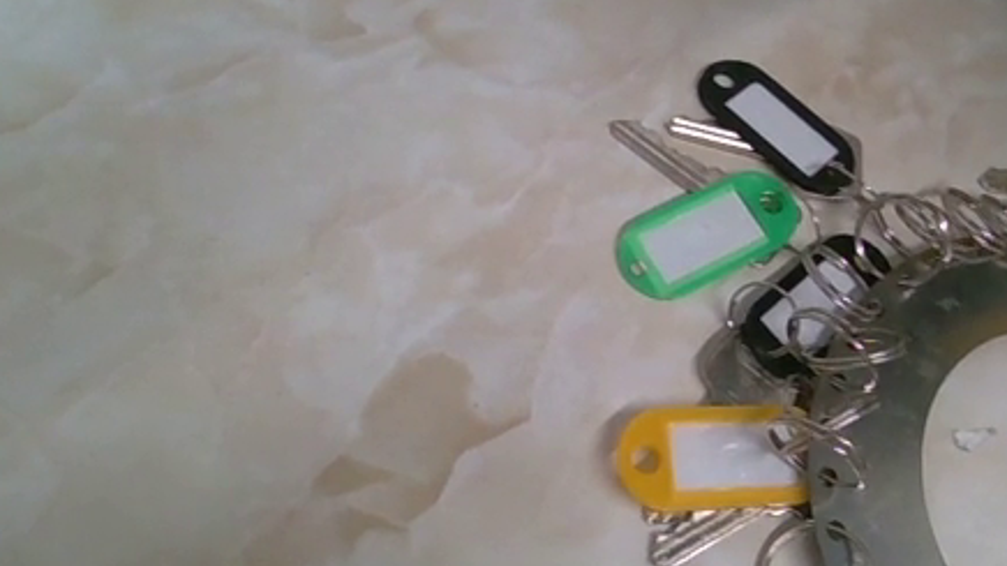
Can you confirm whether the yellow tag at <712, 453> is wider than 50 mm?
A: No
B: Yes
A: No

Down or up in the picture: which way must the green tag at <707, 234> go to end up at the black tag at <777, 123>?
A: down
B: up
B: up

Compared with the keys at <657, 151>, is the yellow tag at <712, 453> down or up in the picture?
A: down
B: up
A: down

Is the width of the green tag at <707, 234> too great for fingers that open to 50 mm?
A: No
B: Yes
A: No

